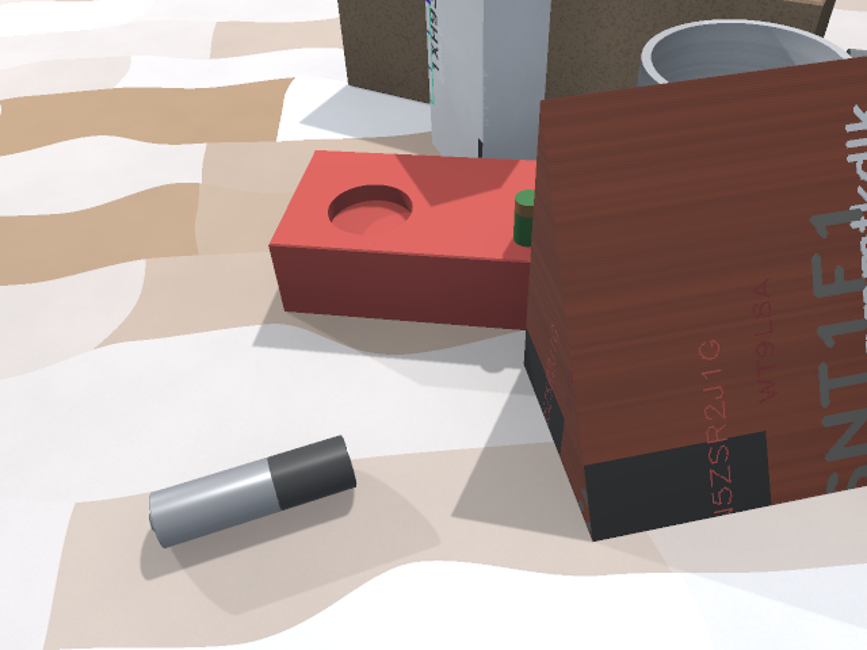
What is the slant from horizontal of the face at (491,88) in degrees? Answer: 90°.
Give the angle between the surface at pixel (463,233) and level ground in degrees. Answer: 0°.
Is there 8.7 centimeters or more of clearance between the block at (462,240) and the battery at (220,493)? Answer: Nope.
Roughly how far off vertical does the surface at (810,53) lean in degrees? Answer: 0°.
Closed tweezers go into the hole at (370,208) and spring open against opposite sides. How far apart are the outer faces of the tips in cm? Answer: 2.8 centimeters.
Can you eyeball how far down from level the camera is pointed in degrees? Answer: 44°.
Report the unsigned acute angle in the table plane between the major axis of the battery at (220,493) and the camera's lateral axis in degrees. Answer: 20°.
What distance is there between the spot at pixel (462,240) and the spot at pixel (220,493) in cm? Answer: 10.1 centimeters.
